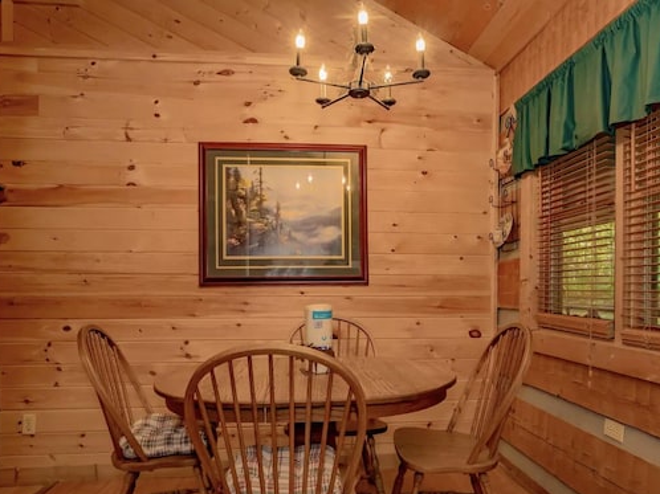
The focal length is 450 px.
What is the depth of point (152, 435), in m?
1.789
